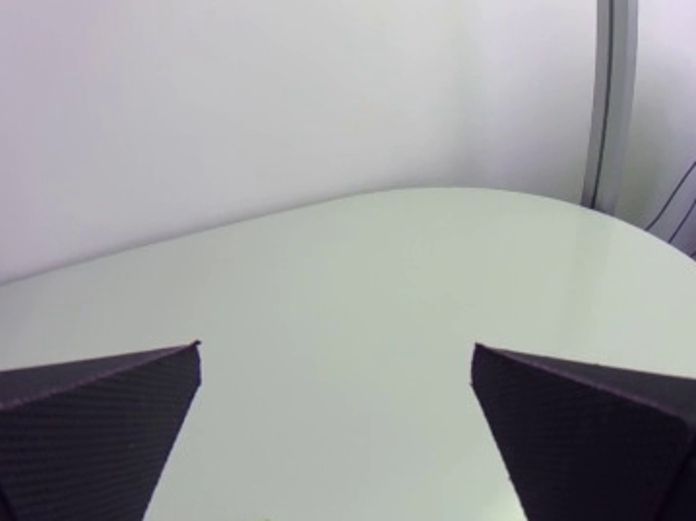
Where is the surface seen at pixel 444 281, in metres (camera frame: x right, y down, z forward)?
(0.131, 0.029, 0.587)

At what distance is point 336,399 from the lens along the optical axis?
1.495 ft

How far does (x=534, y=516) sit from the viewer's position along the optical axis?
79 millimetres

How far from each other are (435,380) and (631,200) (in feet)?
3.198

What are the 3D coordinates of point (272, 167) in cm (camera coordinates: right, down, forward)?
(-13.5, -16.6, 77.1)

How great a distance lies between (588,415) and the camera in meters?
0.064

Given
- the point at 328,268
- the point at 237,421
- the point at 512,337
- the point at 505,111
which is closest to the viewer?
the point at 237,421

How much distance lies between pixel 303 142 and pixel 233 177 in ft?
0.458

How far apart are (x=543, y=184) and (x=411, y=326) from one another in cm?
61.1

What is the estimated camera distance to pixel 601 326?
47.6 centimetres

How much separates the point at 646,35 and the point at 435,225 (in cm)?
76.4

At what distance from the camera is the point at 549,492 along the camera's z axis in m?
0.073

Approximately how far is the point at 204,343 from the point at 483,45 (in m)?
0.695

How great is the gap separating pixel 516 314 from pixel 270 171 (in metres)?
0.488

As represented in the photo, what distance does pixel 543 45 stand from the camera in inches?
29.43

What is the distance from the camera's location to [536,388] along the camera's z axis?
8.1cm

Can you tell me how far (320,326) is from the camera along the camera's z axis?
552 mm

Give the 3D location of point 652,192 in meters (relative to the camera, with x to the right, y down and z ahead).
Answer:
(0.899, -0.190, 1.069)

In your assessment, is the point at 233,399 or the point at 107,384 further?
the point at 233,399

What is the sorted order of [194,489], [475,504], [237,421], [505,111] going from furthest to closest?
[505,111]
[237,421]
[194,489]
[475,504]

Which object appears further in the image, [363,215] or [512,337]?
[363,215]

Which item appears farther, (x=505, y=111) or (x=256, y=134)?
(x=505, y=111)

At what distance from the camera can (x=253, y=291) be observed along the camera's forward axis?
62.4 cm
